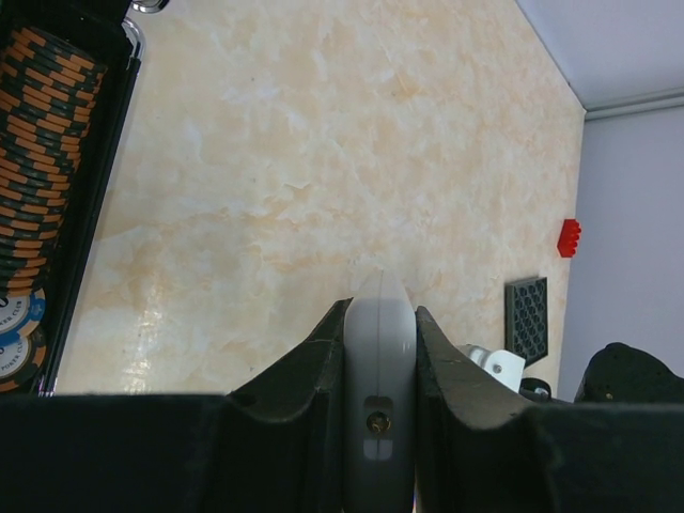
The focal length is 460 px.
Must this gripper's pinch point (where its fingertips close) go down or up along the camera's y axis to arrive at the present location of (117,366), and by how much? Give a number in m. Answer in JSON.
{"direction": "down", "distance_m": 0.045}

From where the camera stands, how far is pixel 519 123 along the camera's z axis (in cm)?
65.9

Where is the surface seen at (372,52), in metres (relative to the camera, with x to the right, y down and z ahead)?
(0.029, -0.190, 0.430)

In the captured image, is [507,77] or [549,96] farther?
[549,96]

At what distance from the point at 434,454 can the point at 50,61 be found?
234 millimetres

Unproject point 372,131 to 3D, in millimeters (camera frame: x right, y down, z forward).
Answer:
(29, -117, 432)

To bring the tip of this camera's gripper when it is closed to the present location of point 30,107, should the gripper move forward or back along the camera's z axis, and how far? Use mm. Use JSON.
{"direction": "forward", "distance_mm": 63}

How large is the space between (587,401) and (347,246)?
0.22 m

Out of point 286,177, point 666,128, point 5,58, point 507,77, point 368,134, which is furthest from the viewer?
point 666,128

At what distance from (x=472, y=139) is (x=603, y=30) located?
1.196 ft

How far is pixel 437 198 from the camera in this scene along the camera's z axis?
510 millimetres

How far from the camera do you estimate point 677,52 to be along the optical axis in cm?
71.5

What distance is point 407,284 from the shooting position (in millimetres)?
474

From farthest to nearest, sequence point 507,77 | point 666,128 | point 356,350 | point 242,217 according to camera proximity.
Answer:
point 666,128 > point 507,77 > point 242,217 > point 356,350

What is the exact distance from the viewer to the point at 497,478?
0.05 m

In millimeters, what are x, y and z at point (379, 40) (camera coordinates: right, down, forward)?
(37, -207, 438)

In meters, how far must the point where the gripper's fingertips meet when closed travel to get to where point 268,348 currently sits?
0.22

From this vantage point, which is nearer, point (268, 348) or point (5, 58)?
point (5, 58)

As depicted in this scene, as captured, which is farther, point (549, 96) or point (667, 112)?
point (667, 112)

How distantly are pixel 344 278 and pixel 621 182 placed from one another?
720 mm

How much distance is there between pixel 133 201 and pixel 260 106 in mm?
118

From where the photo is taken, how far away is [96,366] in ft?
0.89

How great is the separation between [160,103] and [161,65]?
2.3 cm

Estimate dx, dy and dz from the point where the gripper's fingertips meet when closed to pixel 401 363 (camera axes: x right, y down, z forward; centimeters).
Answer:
(0.0, 0.4, -5.0)

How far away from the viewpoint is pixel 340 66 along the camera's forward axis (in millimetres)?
402

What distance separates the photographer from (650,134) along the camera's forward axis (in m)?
0.84

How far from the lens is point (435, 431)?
82 millimetres
